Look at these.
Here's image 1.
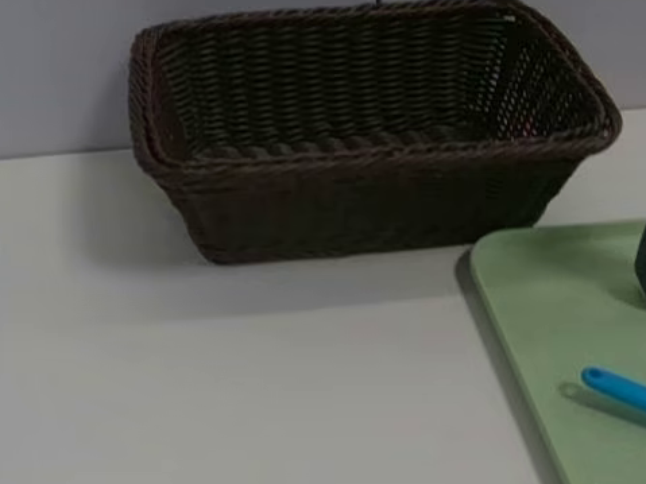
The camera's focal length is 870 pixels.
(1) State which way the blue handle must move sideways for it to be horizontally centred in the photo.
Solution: left
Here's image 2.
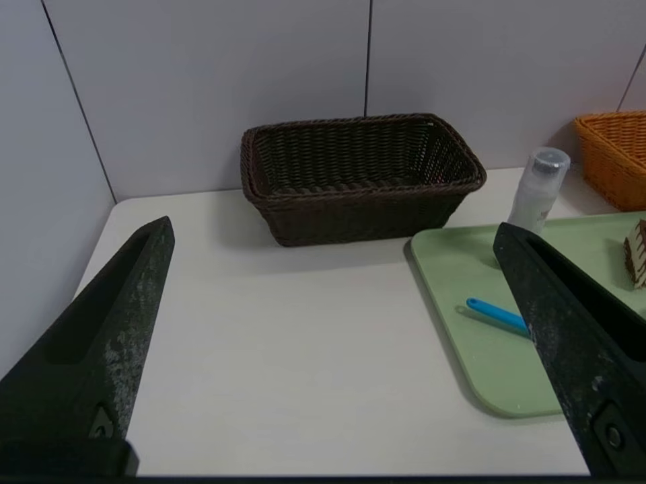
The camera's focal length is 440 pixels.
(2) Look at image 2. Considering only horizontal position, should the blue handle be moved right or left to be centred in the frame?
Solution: left
